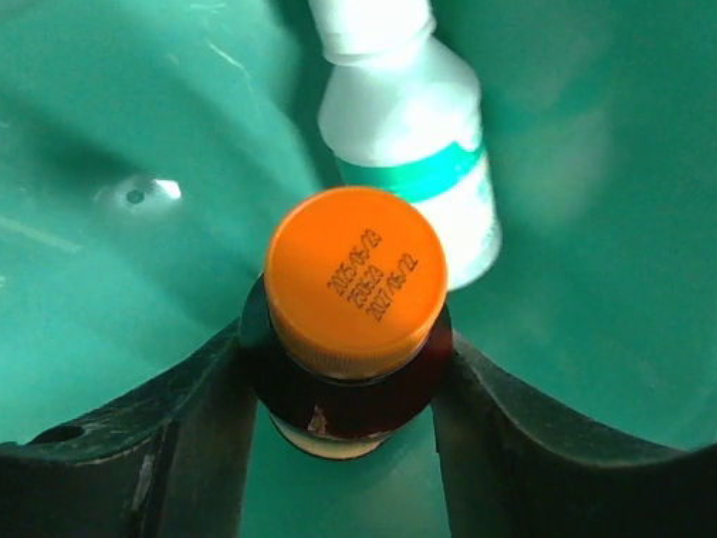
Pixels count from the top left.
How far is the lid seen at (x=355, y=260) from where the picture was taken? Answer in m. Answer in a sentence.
Relative to the camera, the lid seen at (x=355, y=260) sits at a depth of 0.094 m.
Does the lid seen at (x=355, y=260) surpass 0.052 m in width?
Nope
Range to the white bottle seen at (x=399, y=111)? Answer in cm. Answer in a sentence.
The z-distance from the camera to the white bottle seen at (x=399, y=111) is 14.3 cm.
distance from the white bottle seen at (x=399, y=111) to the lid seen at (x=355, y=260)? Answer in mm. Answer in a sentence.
The vector from the white bottle seen at (x=399, y=111) to the lid seen at (x=355, y=260) has a length of 63 mm.
